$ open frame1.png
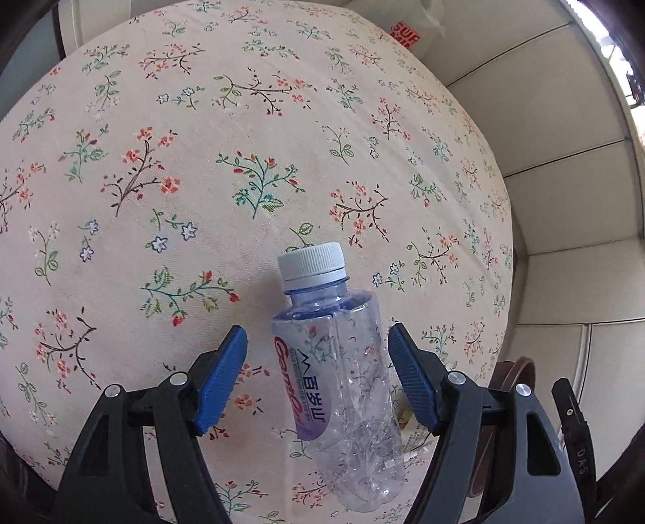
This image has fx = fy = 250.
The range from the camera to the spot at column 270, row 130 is 5.9 in.
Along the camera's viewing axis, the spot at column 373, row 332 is 4.1 in out.
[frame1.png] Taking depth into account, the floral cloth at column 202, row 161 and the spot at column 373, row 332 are 5.3 in apart.
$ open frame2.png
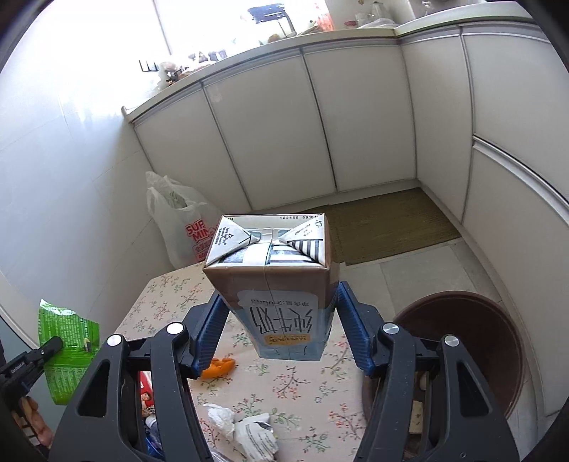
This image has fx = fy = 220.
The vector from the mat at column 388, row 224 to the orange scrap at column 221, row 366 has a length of 31.3 in.
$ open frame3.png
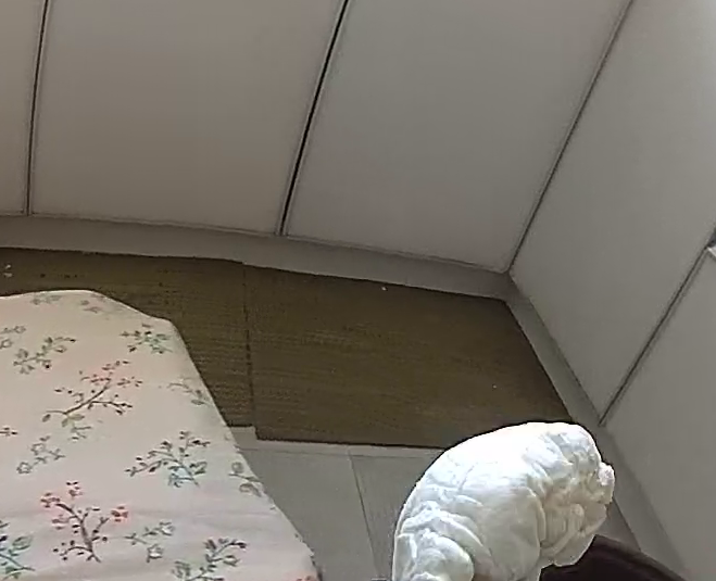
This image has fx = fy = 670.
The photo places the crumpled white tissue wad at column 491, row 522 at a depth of 3.9 in.
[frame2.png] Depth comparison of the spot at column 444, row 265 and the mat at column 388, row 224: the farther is the mat at column 388, row 224.
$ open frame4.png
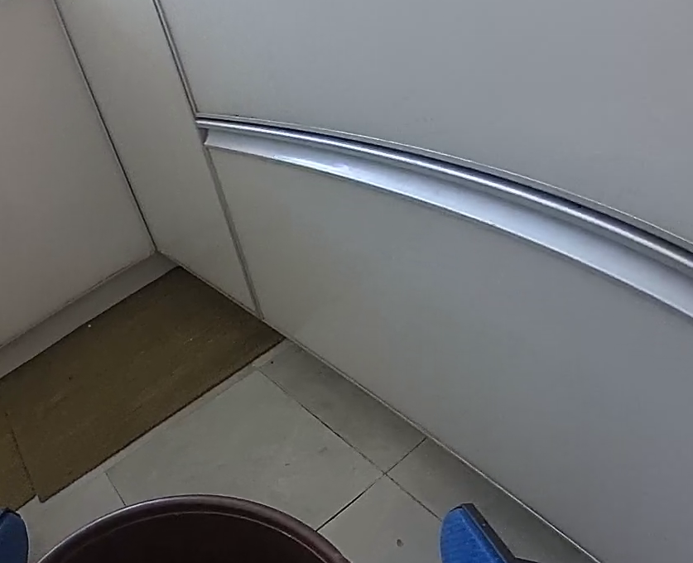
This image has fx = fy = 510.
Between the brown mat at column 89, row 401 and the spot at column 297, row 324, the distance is 16.7 in.
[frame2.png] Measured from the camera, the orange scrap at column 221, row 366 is 11.6 in away.
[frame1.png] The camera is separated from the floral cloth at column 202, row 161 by 5.1 in.
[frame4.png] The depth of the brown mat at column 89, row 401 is 31.3 in.
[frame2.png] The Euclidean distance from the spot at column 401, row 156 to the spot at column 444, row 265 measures 20.1 in.
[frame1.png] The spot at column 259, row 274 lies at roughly 5.5 in from the camera.
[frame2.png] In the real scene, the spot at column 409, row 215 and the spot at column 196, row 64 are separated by 60.2 in, point to point.
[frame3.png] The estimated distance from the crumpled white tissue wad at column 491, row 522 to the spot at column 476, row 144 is 38.6 in.
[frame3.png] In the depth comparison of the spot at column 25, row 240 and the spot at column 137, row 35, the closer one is the spot at column 137, row 35.
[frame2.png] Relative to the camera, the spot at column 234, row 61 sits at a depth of 24.2 in.
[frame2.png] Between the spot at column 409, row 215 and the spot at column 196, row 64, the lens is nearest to the spot at column 409, row 215.
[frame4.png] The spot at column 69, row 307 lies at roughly 37.0 in from the camera.
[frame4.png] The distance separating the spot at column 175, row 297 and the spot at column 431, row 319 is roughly 27.7 in.
